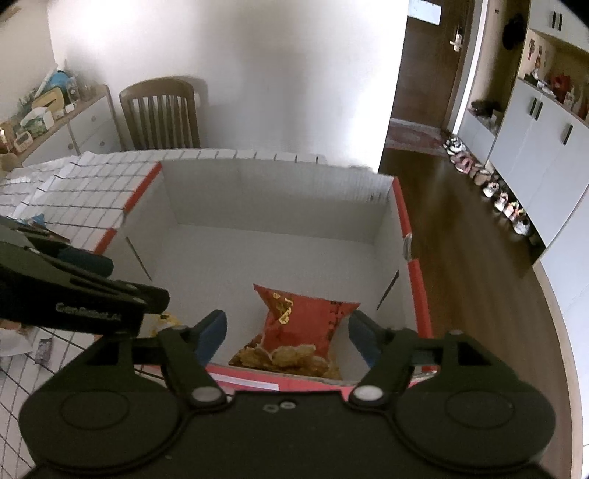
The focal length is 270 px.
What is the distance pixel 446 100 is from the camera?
2116 mm

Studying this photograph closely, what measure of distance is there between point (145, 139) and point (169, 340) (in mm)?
1336

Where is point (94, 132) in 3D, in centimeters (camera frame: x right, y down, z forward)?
(-86.7, -52.8, 90.6)

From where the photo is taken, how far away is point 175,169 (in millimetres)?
295

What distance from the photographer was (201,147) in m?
1.175

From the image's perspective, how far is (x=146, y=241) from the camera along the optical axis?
284 mm

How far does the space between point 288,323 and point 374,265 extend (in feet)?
0.507

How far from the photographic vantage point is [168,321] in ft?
0.751

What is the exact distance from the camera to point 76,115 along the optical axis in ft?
2.506

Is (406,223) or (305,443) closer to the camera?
(305,443)

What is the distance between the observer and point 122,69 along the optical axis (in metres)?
0.852

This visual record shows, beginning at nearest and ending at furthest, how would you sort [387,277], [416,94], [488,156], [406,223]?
[406,223]
[387,277]
[488,156]
[416,94]

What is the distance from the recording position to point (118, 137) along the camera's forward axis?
108.9 centimetres

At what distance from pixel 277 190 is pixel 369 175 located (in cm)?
10.3

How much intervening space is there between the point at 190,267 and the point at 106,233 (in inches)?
4.73

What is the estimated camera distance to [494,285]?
119.1cm

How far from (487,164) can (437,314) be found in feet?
5.097

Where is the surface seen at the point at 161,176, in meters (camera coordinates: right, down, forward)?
(-0.153, -0.090, 0.294)

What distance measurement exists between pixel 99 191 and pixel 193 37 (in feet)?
2.600

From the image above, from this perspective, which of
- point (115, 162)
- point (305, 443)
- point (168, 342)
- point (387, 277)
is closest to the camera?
point (305, 443)

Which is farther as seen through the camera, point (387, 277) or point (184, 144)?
point (184, 144)

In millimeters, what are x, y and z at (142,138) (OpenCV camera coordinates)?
(-706, -544, 1103)
